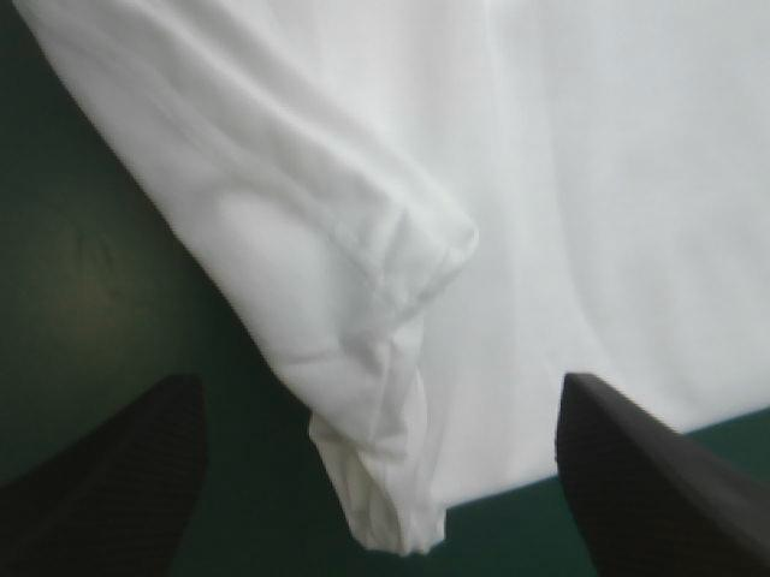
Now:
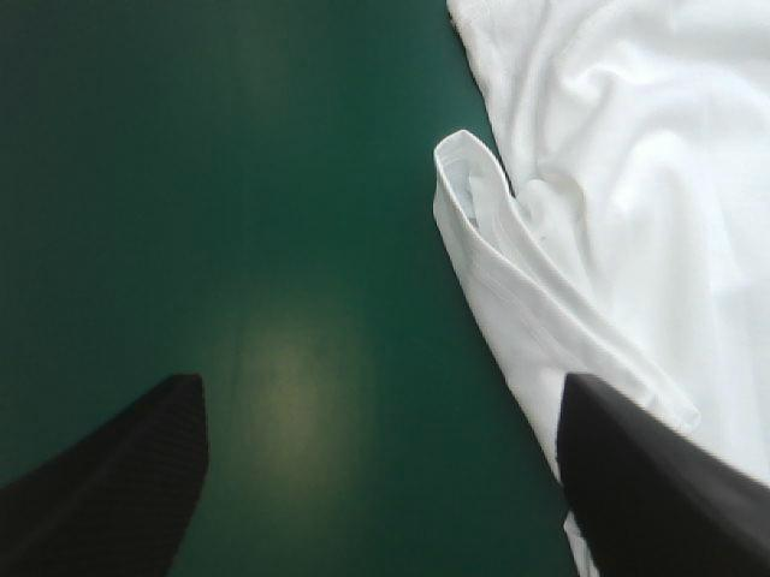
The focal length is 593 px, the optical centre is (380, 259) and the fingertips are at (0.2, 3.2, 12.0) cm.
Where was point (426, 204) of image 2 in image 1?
out of view
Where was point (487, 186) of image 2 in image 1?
out of view
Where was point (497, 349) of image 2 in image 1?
[138, 169]
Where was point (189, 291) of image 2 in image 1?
out of view
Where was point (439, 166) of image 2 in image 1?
out of view
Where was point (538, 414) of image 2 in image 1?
[228, 275]
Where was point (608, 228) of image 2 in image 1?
out of view
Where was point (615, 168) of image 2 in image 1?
out of view
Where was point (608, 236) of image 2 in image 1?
out of view
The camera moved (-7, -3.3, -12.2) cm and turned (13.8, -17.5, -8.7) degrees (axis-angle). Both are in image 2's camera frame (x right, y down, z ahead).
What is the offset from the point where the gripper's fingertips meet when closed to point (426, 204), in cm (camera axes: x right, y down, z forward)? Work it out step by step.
In image 1: out of view, so can't triangulate
Depth: about 33.2 cm
Right of the camera = (x - centre x) * depth / focal length = (426 - 380) * 33.2 / 593 = 2.6 cm
Down from the camera = (y - centre y) * depth / focal length = (204 - 259) * 33.2 / 593 = -3.1 cm
Offset = (right, down, depth) - fingertips = (2.6, -3.1, 33.2) - (0.2, 3.2, 12.0) = (2.4, -6.3, 21.2) cm
Between the fingers? no
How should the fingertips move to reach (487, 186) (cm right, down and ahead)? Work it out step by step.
In image 1: out of view, so can't triangulate
Depth: about 30.3 cm
Right of the camera = (x - centre x) * depth / focal length = (487 - 380) * 30.3 / 593 = 5.5 cm
Down from the camera = (y - centre y) * depth / focal length = (186 - 259) * 30.3 / 593 = -3.7 cm
Offset = (right, down, depth) - fingertips = (5.5, -3.7, 30.3) - (0.2, 3.2, 12.0) = (5.3, -6.9, 18.3) cm
Between the fingers? no
